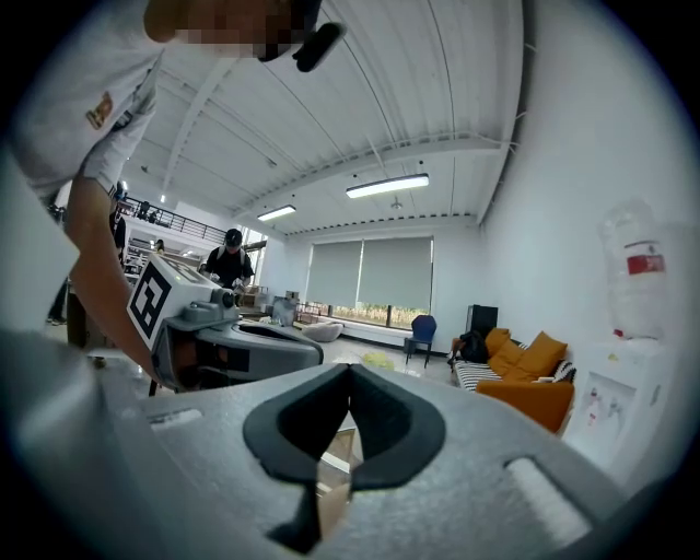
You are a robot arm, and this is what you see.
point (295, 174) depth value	2.5 m
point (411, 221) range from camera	3.6 m
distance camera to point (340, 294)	4.4 m
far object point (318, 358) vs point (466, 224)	Point (466, 224)
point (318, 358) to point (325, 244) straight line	4.9 m
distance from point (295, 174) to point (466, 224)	3.6 m
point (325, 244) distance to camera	4.8 m
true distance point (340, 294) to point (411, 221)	2.6 m
